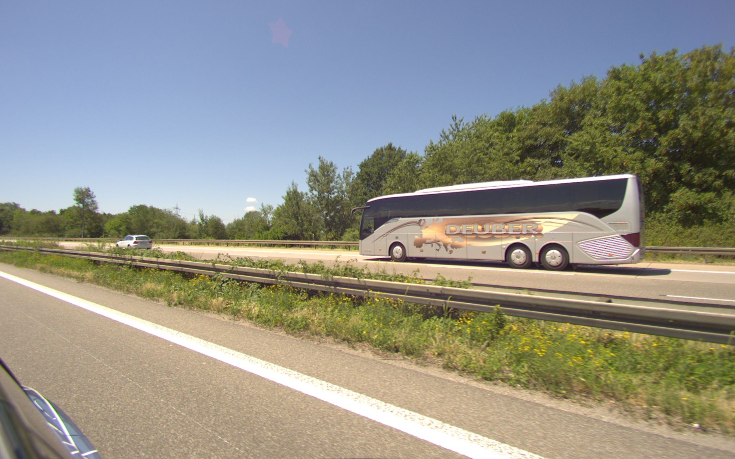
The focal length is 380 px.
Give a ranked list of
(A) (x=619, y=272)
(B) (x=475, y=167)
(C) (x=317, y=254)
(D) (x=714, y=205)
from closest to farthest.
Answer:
(D) (x=714, y=205), (A) (x=619, y=272), (C) (x=317, y=254), (B) (x=475, y=167)

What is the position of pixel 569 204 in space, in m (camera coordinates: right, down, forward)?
(7.77, -0.86, 14.33)

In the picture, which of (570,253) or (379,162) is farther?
(379,162)

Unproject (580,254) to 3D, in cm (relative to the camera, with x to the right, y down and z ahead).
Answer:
(818, 97, 1430)

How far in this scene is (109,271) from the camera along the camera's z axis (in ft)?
43.7

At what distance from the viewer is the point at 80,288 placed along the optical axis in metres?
10.5

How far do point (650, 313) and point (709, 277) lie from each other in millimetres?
11856

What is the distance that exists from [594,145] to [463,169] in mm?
10298

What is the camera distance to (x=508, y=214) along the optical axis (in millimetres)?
15945

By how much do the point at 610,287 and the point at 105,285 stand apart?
560 inches

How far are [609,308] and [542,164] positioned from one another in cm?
2906

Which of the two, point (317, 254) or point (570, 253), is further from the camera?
point (317, 254)

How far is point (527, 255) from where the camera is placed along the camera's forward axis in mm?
15496

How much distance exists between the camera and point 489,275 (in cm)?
1358

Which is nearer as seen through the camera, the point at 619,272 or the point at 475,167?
the point at 619,272

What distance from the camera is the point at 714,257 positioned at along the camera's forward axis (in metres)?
11.9

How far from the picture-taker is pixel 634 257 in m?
13.2

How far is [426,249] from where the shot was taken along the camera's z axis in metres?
18.5

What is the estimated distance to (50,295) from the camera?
989cm

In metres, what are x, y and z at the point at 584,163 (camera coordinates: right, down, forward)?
(14.91, -4.25, 25.56)

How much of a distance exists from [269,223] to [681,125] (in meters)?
44.7

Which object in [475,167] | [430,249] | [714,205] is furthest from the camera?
[475,167]

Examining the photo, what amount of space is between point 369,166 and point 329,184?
26502 mm
